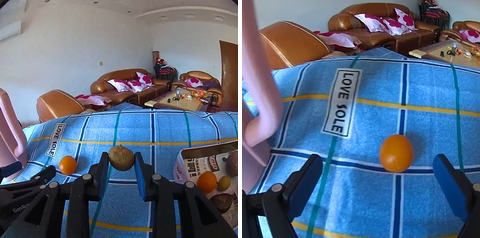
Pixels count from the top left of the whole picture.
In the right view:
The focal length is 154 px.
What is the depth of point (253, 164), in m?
0.13
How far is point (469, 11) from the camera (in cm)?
269.5
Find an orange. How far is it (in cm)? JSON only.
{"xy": [396, 153], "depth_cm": 14.5}
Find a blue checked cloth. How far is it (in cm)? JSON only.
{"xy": [431, 93], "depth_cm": 20.2}
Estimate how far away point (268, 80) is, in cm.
9.9
